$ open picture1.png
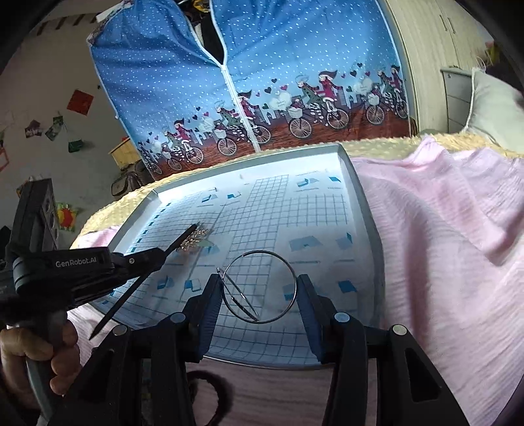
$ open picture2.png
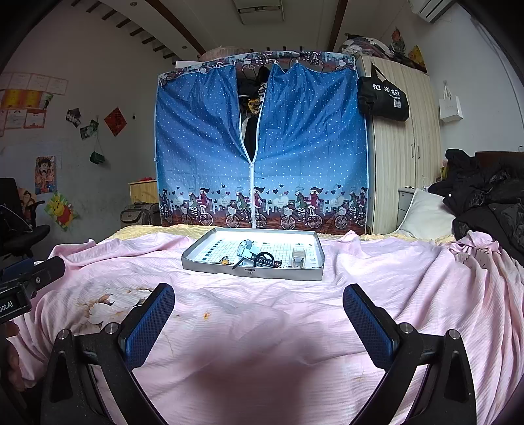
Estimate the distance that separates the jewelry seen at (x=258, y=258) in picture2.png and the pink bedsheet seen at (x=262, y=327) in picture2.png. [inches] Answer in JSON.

{"answer_in": 8.8}

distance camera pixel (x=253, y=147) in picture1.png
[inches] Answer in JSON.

{"answer_in": 35.5}

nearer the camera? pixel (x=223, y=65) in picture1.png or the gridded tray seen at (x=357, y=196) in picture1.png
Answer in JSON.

{"answer": "gridded tray seen at (x=357, y=196) in picture1.png"}

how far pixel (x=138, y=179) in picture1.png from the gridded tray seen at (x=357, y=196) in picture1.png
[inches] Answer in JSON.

{"answer_in": 54.1}

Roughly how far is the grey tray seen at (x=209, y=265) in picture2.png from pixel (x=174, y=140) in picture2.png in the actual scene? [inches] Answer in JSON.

{"answer_in": 47.8}

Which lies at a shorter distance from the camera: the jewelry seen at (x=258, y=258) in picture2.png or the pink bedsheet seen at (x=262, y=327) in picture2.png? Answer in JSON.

{"answer": "pink bedsheet"}

